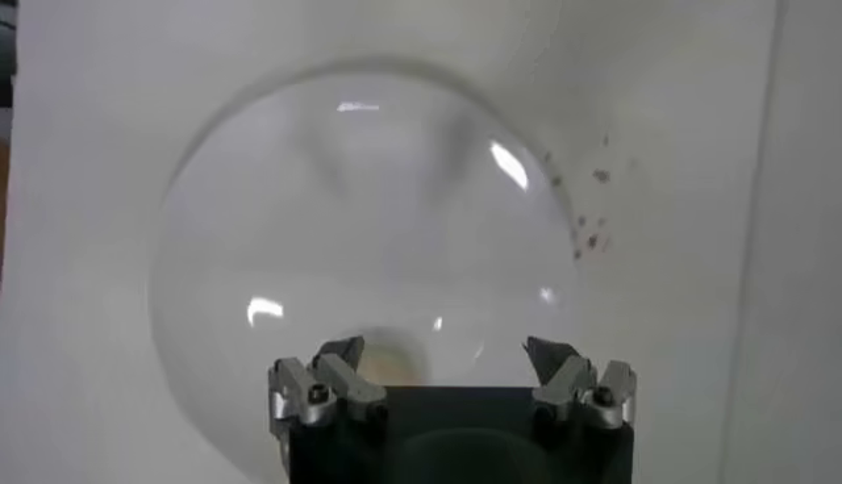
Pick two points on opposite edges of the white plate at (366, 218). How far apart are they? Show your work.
Actual span ~ 32.4 cm
Edge pixels: (153, 328), (550, 184)
Span in pixels = sqrt((550 - 153)**2 + (328 - 184)**2) = 422 px
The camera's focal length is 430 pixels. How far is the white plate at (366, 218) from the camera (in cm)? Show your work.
Distance from the camera = focal length * actual span / span in pixels = 430 * 32.4 / 422 = 33.0 cm
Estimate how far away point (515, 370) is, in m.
0.367
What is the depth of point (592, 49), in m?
0.358
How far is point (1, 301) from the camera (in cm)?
30.5
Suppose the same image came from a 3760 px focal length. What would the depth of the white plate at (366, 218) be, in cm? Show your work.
Distance from the camera = focal length * actual span / span in pixels = 3760 * 32.4 / 422 = 288.7 cm
